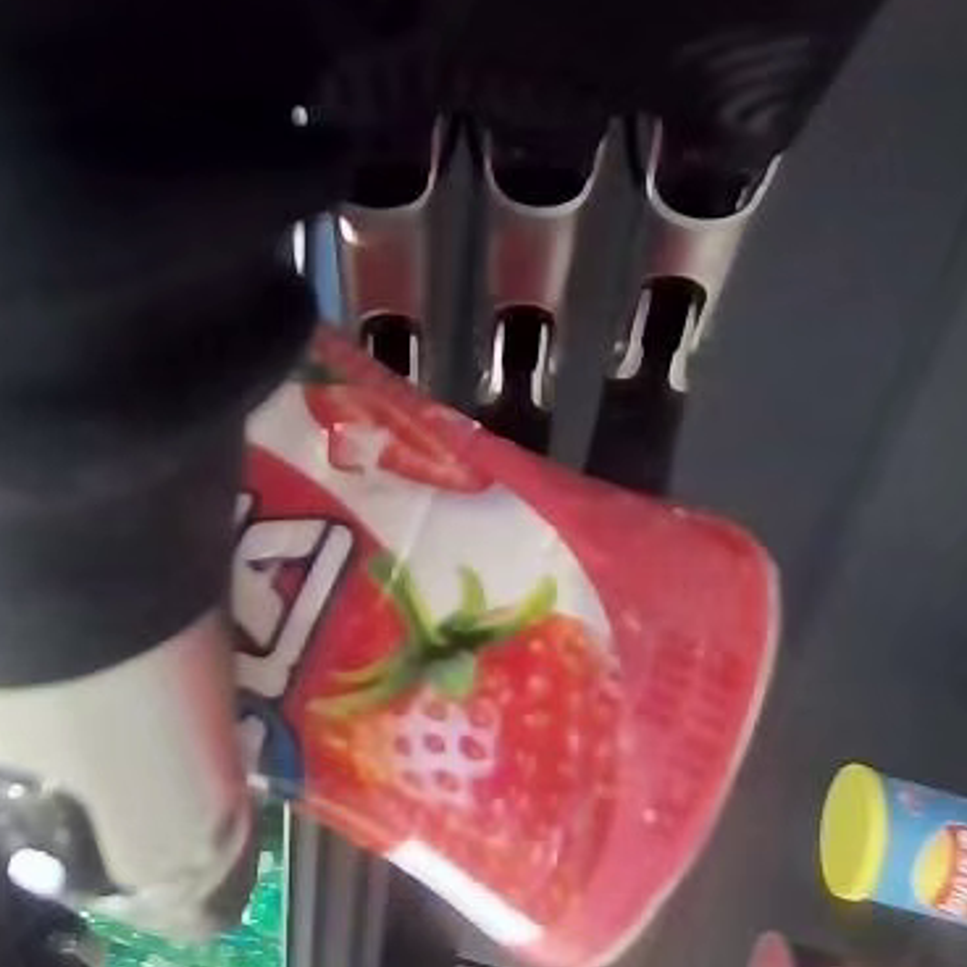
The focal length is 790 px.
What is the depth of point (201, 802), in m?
0.07
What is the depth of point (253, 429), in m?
0.10
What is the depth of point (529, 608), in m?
0.09
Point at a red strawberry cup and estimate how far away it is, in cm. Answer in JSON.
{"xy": [503, 658], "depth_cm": 9.0}
